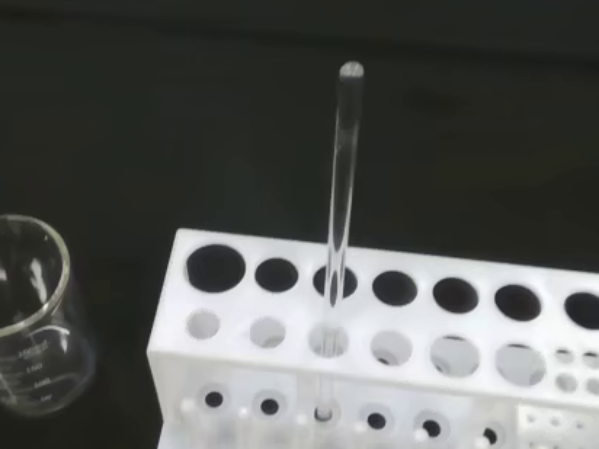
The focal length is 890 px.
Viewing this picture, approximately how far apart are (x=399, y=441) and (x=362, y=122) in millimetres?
228

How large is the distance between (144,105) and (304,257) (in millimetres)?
232

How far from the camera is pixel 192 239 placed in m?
0.44

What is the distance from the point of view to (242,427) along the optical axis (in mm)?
416

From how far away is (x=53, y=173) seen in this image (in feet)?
1.88

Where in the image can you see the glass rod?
(340,209)

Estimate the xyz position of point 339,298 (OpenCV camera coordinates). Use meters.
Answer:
(0.017, 0.032, 0.388)

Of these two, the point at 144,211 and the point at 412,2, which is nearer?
the point at 144,211

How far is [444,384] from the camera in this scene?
394mm

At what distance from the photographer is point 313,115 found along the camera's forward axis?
61.0cm

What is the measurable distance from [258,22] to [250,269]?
0.963 feet

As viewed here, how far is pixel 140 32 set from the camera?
0.66 meters

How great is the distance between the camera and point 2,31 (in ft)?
2.14

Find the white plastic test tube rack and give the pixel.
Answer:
(409, 398)

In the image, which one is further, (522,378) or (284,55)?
(284,55)

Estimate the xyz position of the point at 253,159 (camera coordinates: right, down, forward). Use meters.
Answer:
(-0.030, -0.043, 0.585)

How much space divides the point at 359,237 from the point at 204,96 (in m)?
0.16

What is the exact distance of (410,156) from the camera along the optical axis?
590 millimetres
